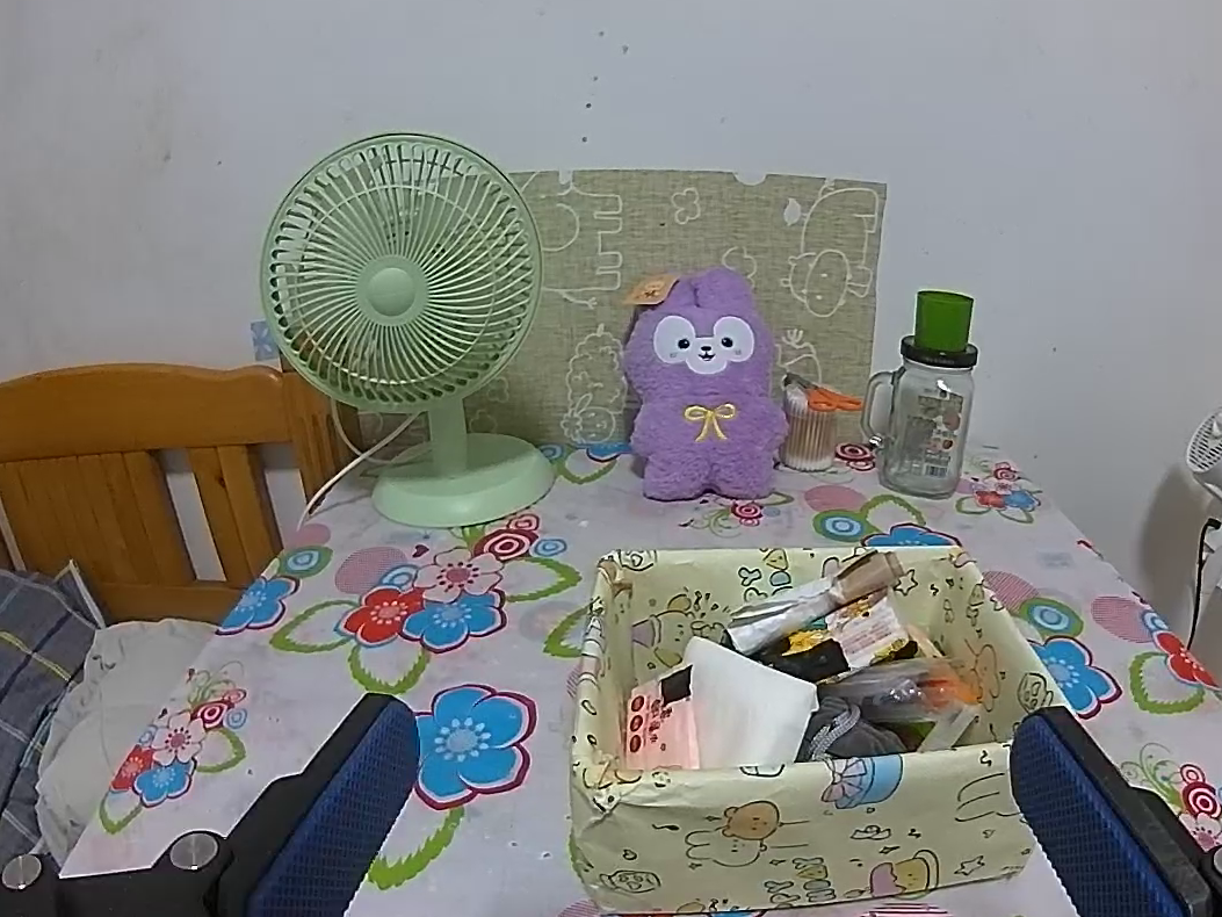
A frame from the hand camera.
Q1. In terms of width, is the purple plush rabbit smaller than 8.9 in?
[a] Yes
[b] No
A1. [a]

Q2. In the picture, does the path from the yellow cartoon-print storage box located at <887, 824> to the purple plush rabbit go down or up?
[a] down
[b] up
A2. [b]

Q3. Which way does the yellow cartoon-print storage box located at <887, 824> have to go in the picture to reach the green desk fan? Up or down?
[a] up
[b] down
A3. [a]

